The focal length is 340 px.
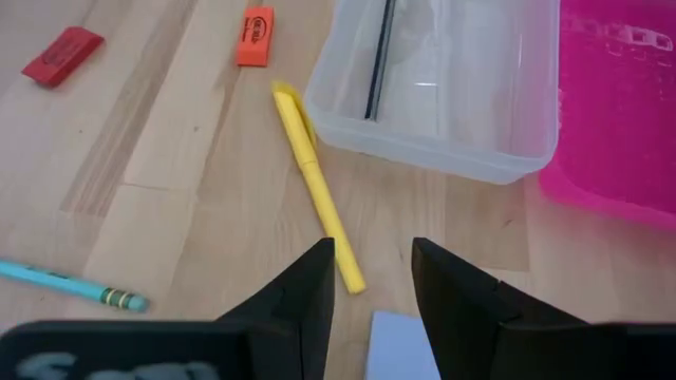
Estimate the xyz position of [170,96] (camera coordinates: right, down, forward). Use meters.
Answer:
(-0.110, -0.061, 0.221)

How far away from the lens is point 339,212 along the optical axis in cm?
19.5

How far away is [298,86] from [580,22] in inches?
8.86

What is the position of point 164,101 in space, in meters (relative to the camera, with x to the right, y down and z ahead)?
(-0.113, -0.058, 0.220)

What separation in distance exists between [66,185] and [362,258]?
0.175 meters

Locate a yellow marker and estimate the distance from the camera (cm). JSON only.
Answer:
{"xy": [315, 188], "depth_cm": 19.3}

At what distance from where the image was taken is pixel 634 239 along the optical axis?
19.6cm

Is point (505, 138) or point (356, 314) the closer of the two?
point (356, 314)

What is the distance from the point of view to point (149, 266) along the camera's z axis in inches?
7.06

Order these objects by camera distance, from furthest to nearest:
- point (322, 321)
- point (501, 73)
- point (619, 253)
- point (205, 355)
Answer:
point (501, 73) > point (619, 253) > point (322, 321) > point (205, 355)

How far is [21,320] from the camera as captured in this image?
167mm

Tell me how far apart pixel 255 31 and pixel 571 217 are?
238 millimetres

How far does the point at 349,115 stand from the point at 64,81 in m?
0.189

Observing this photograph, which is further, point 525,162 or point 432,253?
point 525,162

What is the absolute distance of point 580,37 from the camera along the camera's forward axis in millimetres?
256

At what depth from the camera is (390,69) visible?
0.774 feet

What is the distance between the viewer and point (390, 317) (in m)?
0.172

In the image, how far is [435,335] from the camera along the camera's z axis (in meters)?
0.086
